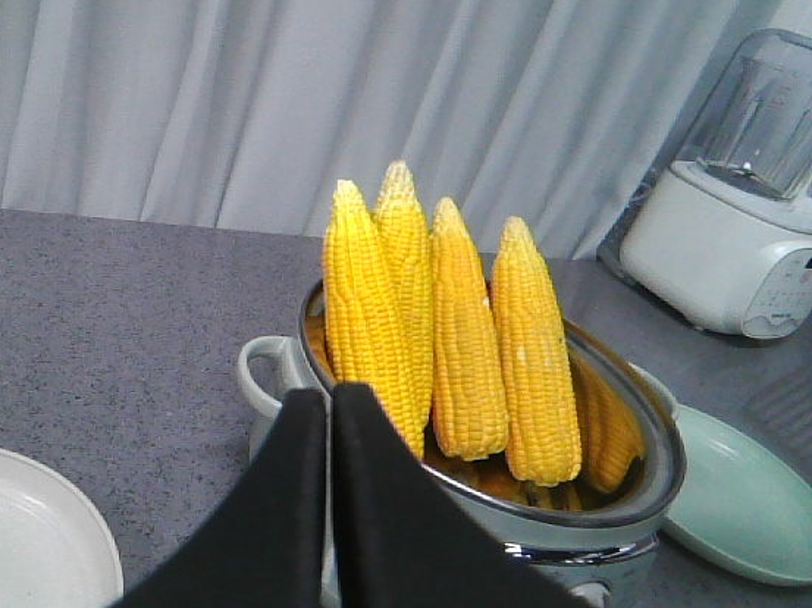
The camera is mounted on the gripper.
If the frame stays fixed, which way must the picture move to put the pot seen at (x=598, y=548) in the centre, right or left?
left
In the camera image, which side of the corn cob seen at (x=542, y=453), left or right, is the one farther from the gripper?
right
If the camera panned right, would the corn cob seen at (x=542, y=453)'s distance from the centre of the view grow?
no
